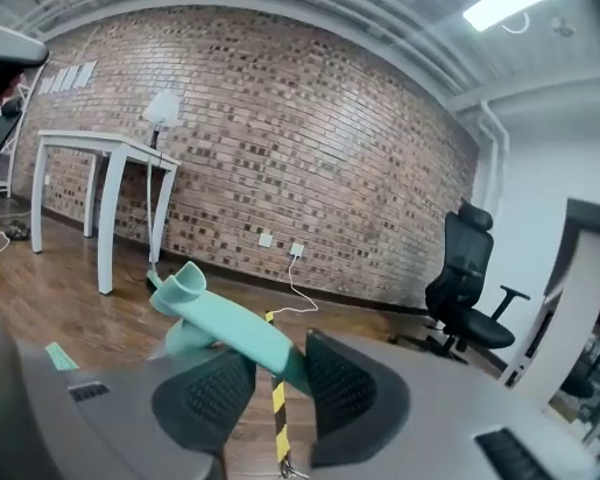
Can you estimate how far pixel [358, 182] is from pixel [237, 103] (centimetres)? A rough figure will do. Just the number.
107
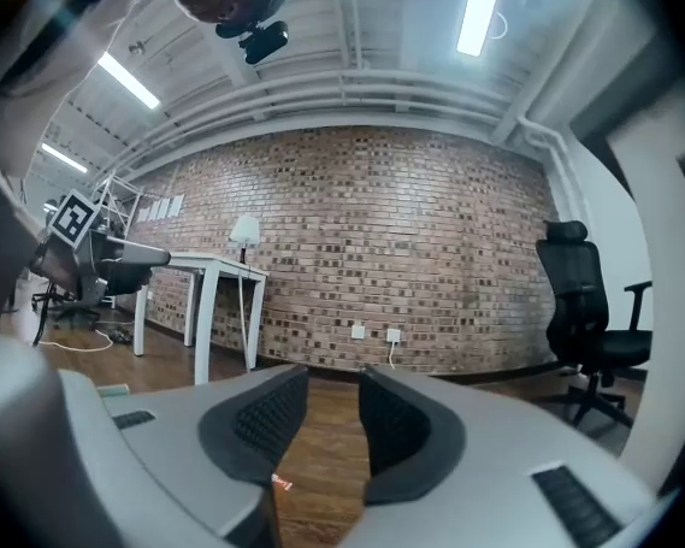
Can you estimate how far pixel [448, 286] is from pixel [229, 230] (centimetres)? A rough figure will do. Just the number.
189
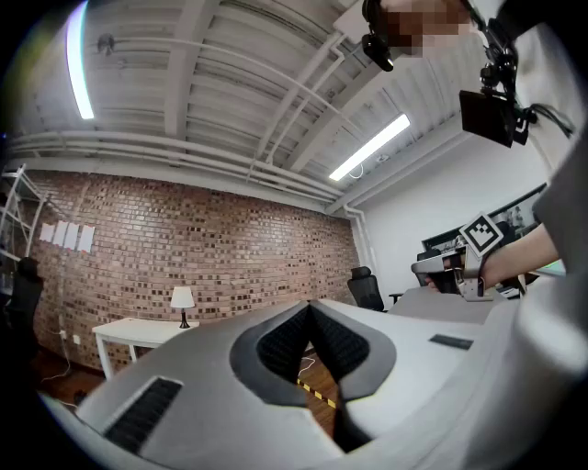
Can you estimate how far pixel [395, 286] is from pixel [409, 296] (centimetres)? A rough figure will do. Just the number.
123
